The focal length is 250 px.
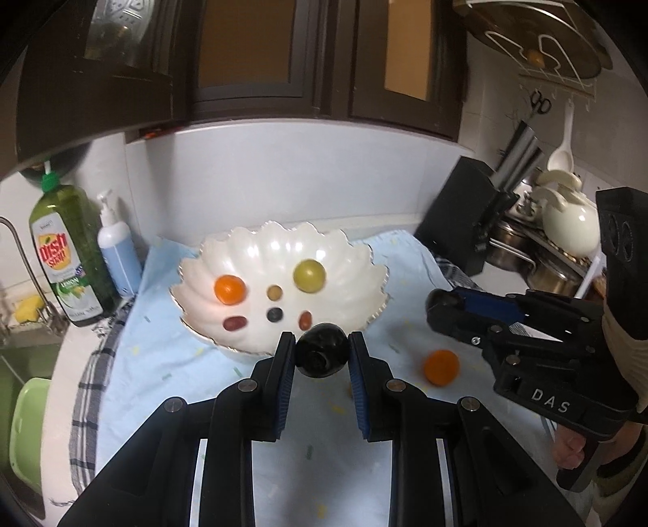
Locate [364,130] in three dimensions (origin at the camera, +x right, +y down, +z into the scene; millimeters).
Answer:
(80, -266, 396)

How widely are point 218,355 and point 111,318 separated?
0.207 meters

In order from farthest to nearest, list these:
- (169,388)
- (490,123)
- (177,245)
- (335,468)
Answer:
(490,123) > (177,245) > (169,388) > (335,468)

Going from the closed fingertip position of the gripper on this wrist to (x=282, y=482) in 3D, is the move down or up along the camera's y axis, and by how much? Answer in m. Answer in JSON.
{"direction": "down", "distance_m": 0.148}

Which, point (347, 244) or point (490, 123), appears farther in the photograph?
point (490, 123)

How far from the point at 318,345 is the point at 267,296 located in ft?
0.806

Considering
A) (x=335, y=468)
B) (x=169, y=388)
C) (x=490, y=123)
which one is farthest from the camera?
(x=490, y=123)

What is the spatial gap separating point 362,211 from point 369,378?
0.460 meters

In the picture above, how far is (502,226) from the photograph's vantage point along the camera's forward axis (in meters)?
0.452

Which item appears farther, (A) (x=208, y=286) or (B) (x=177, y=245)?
(B) (x=177, y=245)

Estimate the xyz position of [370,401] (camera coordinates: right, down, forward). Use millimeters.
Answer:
(15, 38, 68)

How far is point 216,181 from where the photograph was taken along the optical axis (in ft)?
1.172

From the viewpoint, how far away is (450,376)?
24.1 centimetres

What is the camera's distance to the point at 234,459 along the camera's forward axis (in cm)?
4.3

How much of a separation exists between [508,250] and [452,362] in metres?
0.368

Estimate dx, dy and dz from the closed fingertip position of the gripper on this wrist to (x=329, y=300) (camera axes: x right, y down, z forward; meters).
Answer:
(0.013, 0.002, 0.229)

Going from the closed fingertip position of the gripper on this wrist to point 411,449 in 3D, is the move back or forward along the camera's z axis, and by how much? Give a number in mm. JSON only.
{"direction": "back", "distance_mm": 85}

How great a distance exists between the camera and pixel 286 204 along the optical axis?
43.1 centimetres

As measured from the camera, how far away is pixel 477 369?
0.867ft

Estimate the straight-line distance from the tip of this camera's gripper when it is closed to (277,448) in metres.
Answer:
0.146

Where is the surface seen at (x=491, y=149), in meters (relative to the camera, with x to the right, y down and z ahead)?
(0.460, -0.339, 0.491)

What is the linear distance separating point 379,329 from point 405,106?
1.611 ft

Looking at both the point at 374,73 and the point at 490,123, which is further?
the point at 490,123

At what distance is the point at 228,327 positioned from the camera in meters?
0.292

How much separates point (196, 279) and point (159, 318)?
0.086m

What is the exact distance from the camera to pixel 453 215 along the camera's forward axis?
1.404 ft

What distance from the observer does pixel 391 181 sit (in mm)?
482
